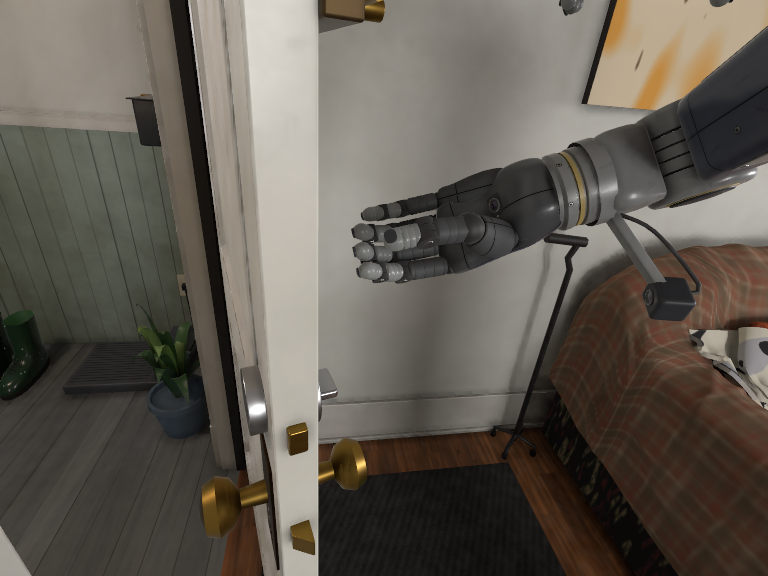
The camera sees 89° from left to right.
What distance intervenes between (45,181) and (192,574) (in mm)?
1558

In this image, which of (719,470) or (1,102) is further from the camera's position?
(1,102)

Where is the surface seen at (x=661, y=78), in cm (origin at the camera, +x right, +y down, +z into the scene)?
(75.0, -56.6, 104.9)

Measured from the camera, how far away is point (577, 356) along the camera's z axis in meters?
1.345

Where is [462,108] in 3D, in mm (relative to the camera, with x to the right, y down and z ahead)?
(208, -476, 1028)

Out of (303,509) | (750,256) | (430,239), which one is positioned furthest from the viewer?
(750,256)

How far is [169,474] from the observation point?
1336 millimetres

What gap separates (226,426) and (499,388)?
1.018 meters

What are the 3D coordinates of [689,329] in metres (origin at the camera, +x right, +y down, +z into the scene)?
(0.863, 0.117, 1.096)

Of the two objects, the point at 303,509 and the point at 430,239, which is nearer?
the point at 430,239

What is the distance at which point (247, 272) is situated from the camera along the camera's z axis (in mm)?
304

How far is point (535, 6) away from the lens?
94.5cm

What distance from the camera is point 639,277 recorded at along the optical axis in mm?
1177

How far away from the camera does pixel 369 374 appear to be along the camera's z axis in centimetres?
140.4

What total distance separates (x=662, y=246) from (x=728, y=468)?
29.81 inches

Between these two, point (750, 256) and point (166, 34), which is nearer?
point (166, 34)

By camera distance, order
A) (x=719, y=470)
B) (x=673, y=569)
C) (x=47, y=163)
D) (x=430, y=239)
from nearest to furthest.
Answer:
(x=430, y=239), (x=719, y=470), (x=673, y=569), (x=47, y=163)

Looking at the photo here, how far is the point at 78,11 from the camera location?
1.340 m

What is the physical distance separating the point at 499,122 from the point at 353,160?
0.413m

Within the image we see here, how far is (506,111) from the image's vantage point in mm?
1050

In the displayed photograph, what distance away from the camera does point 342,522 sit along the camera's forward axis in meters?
1.232

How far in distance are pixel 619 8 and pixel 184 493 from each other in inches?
73.64

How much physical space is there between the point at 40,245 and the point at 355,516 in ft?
5.639
